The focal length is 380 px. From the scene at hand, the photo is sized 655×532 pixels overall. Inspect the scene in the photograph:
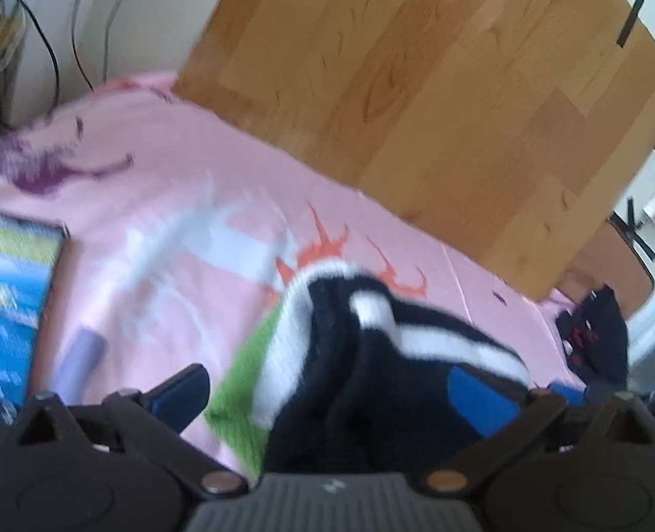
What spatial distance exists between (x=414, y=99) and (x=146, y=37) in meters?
0.409

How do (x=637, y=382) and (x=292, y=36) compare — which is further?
(x=637, y=382)

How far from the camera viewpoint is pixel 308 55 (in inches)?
18.83

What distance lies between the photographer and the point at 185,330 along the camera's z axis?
211 mm

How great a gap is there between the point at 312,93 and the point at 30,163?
1.282 feet

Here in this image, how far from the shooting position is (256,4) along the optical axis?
0.431 metres

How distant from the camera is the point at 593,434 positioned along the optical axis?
0.206 feet

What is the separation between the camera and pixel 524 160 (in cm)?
55.3

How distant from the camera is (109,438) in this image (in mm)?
77

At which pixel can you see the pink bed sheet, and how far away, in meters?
(202, 193), 0.327 meters

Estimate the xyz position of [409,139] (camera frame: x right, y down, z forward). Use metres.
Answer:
(0.124, -0.192, 0.548)

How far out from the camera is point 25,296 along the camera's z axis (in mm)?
154

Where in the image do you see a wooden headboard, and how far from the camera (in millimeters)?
[427, 70], 486 millimeters

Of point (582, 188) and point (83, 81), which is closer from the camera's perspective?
point (83, 81)

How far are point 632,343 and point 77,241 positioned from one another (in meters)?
1.151

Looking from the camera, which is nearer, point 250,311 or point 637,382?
point 250,311

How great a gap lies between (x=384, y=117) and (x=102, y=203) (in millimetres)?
414

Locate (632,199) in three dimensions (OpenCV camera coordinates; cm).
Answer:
(63.0, -14.3, 59.8)

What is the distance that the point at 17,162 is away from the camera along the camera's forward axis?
0.714 ft

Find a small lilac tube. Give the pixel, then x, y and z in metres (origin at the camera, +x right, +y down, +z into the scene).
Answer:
(81, 357), at (-0.122, 0.044, 0.158)
